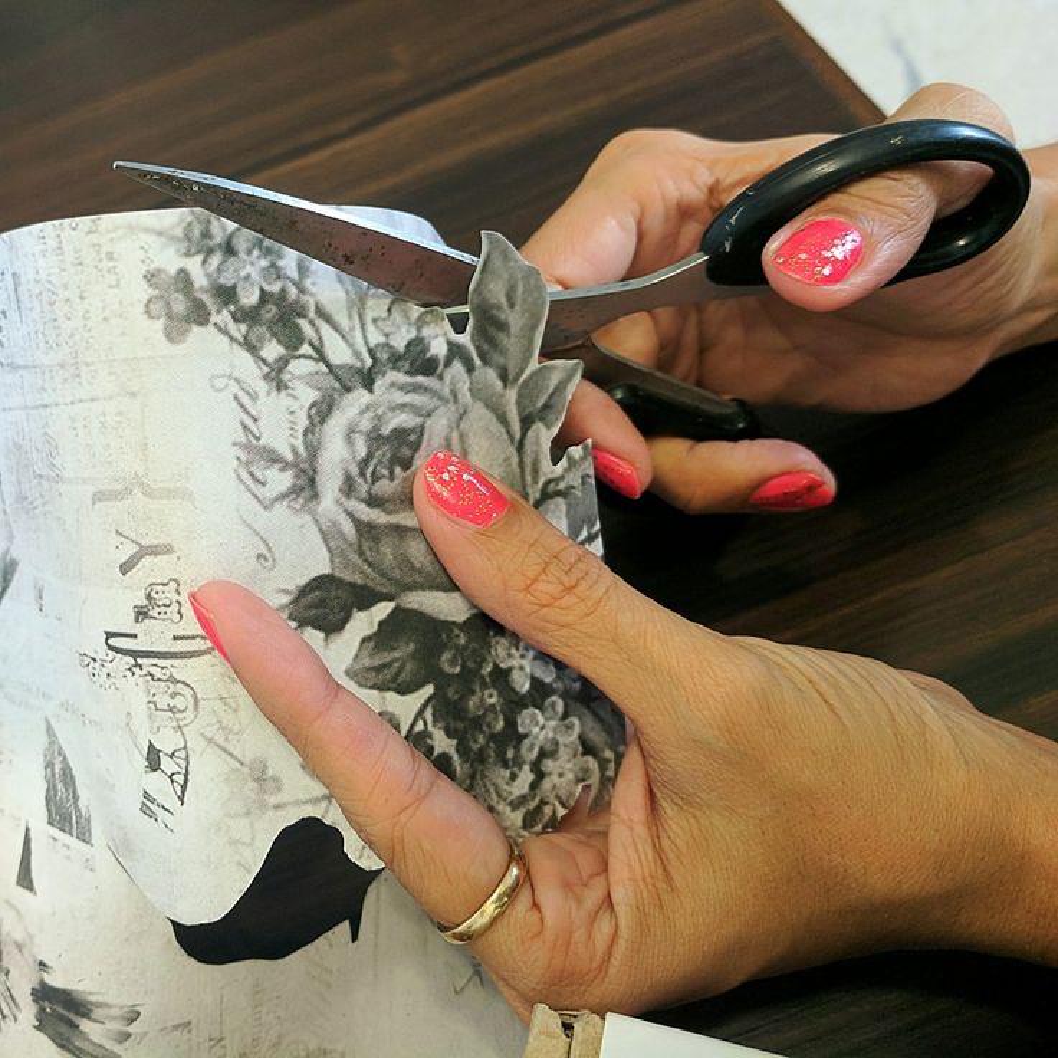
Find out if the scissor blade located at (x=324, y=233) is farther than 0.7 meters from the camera no
